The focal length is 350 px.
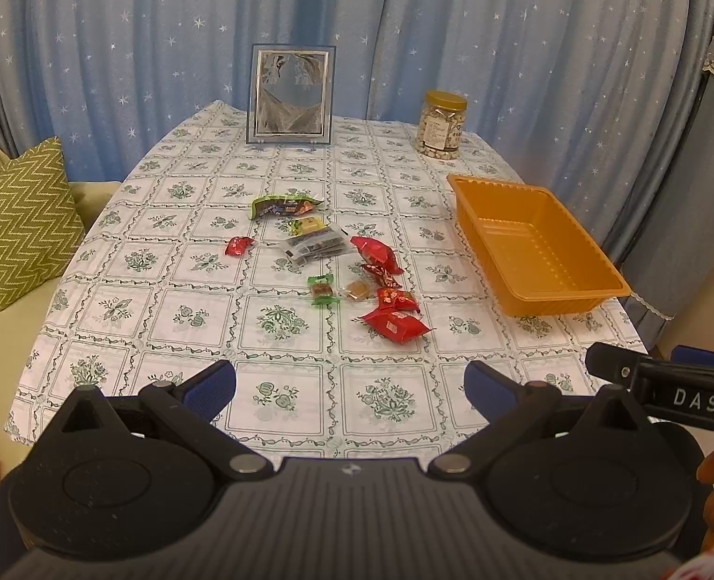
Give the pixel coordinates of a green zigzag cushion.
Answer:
(27, 221)

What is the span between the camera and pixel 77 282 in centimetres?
34.7

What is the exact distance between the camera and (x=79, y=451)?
0.05 meters

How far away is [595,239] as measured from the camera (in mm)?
1261

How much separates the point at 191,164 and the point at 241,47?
441 mm

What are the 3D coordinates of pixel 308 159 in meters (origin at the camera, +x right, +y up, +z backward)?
(-0.093, 0.249, -0.635)

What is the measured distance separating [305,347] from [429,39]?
91.5 cm

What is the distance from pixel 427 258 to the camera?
18.41 inches

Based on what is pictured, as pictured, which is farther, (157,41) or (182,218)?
(157,41)

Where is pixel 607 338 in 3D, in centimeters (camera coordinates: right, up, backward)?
(35.0, -7.0, -39.5)

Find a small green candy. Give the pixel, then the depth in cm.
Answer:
(322, 289), 38.6 cm

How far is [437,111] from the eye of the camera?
0.66 meters

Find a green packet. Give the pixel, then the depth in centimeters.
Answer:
(285, 205), 48.1 centimeters

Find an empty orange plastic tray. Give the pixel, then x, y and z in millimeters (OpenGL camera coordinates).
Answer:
[538,245], at (308, 74, -534)

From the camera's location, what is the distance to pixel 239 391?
29.8cm

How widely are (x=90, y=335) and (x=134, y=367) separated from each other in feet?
0.26

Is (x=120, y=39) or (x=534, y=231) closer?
(x=534, y=231)

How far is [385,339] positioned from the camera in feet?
1.19

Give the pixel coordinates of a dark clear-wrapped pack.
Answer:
(315,247)

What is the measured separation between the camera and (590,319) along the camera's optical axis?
1.369 feet

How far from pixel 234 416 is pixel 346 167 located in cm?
49.7

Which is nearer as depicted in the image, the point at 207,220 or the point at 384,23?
the point at 207,220
